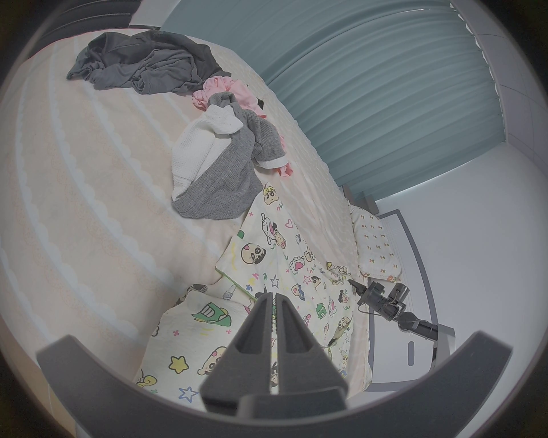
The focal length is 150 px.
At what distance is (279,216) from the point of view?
34.1 centimetres

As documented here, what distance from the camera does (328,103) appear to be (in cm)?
103.9

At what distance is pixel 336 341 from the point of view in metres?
0.360

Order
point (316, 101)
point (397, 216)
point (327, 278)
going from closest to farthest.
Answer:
point (327, 278)
point (316, 101)
point (397, 216)

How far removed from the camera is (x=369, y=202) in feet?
4.655

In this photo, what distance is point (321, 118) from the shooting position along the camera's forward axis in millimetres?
1149

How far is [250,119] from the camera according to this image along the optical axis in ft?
0.959

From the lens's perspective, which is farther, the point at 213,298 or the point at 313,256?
the point at 313,256

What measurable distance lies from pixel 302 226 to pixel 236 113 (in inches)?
13.57

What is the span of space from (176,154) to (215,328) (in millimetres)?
231

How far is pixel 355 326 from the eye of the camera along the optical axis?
0.546m

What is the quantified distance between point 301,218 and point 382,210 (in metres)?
1.407

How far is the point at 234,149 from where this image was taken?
0.758 feet

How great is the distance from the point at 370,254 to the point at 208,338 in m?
1.047

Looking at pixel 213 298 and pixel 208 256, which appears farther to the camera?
pixel 208 256

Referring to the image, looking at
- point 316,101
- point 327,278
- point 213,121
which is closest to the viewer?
point 213,121

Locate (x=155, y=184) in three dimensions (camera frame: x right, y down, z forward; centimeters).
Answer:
(-17.1, -4.9, 17.6)

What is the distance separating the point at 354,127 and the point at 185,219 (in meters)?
1.522

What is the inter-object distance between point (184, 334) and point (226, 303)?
0.065 meters

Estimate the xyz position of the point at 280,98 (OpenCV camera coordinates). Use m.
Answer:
(0.066, -1.090, 1.103)

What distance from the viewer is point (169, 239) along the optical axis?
6.73 inches

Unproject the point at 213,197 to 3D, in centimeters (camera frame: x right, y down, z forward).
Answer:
(-9.3, -3.3, 22.1)
